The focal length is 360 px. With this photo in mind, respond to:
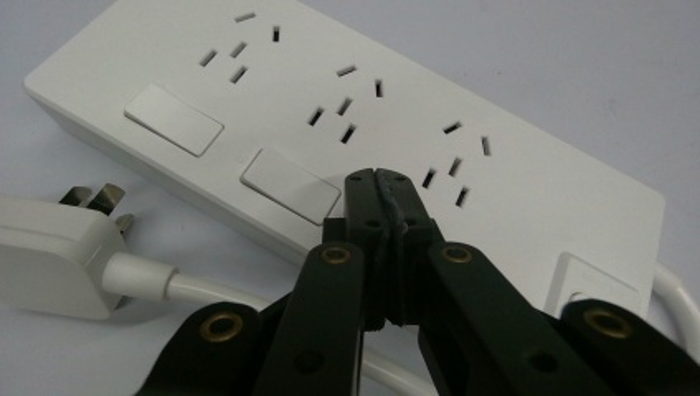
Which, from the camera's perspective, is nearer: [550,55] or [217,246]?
[217,246]

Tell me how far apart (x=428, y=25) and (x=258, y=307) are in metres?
0.157

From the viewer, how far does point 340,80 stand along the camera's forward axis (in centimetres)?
12.9

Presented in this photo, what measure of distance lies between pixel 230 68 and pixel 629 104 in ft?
0.622

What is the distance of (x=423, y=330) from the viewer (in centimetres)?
8.1

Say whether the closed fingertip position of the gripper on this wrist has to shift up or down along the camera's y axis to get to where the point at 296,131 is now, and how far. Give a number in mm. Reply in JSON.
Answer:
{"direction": "up", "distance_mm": 24}

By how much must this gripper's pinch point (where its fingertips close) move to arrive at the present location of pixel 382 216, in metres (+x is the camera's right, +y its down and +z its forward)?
(-0.002, 0.002, -0.028)

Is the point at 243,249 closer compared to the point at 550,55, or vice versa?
the point at 243,249

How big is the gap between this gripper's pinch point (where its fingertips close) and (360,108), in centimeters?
3.7

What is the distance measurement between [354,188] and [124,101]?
83mm

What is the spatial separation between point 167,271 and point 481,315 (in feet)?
0.279

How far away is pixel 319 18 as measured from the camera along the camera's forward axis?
13.8 cm

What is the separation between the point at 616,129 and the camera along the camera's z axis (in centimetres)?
17.1

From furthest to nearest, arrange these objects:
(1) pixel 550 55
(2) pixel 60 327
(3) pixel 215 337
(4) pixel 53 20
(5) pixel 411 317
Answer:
(1) pixel 550 55
(4) pixel 53 20
(2) pixel 60 327
(5) pixel 411 317
(3) pixel 215 337

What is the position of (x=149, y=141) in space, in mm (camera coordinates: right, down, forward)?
(-63, -18, 112)

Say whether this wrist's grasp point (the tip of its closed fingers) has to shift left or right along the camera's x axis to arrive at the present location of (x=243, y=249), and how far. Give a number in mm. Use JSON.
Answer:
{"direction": "left", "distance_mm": 48}

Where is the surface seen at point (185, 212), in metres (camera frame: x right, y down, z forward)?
(-0.060, 0.005, 0.130)

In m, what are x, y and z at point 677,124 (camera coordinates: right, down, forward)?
(0.163, -0.037, 0.177)

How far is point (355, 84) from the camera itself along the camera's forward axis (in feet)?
0.425

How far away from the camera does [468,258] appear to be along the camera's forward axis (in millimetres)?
74

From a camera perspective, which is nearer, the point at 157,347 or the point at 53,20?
the point at 157,347

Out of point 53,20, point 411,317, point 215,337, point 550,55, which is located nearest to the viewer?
point 215,337

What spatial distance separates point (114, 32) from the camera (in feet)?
0.408

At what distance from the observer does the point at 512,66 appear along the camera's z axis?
0.578 ft

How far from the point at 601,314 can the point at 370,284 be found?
0.044m

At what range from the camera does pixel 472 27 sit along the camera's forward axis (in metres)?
0.182
